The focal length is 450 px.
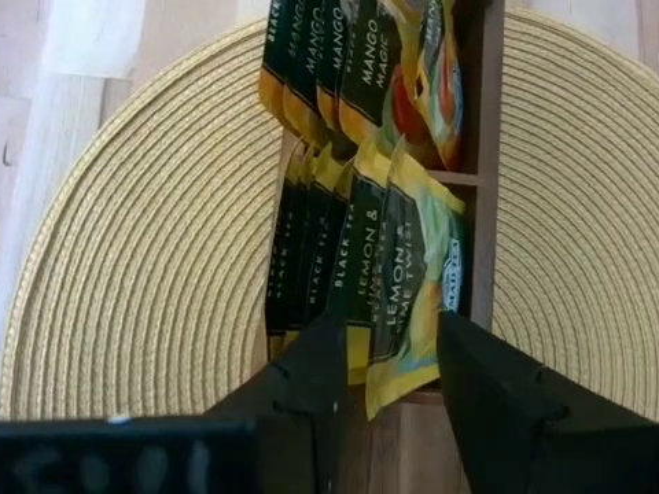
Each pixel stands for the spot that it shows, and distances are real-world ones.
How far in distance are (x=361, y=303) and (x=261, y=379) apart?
58 millimetres

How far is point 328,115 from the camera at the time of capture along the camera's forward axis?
5.36 inches

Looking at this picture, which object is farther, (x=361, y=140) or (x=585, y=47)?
(x=585, y=47)

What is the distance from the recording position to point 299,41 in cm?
14.0

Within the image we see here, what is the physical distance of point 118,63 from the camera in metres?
0.216

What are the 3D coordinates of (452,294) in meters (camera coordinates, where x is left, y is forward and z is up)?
(-0.042, 0.149, -0.016)

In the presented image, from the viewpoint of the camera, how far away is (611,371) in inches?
7.63

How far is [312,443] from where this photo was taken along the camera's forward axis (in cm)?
6.2

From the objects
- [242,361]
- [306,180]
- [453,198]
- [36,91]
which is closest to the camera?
[306,180]

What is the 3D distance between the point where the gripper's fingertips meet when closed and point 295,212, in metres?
0.042

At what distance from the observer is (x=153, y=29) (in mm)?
219

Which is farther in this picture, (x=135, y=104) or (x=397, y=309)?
(x=135, y=104)

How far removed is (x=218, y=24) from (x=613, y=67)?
0.655ft

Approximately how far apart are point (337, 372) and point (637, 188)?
203 millimetres

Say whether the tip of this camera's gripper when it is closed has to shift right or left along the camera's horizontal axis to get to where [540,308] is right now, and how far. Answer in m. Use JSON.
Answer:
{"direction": "right", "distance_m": 0.080}

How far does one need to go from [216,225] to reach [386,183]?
0.098 metres

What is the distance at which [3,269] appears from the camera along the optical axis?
200mm

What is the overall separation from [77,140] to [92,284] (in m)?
0.067

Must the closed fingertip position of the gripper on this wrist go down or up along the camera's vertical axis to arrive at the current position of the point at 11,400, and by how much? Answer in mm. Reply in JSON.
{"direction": "down", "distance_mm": 43}

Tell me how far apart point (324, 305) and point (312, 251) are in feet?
0.049

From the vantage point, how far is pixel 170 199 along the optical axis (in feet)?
0.673

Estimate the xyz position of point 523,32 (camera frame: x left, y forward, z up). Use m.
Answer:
(-0.099, 0.220, 0.110)

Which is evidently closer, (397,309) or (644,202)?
(397,309)

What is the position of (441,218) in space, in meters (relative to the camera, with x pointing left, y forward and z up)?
(-0.037, 0.146, 0.009)

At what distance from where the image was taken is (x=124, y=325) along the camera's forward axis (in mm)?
196

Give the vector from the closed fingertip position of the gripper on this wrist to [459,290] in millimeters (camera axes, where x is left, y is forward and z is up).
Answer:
(-28, 44, 5)

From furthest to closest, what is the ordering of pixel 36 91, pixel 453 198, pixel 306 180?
pixel 36 91 > pixel 453 198 > pixel 306 180
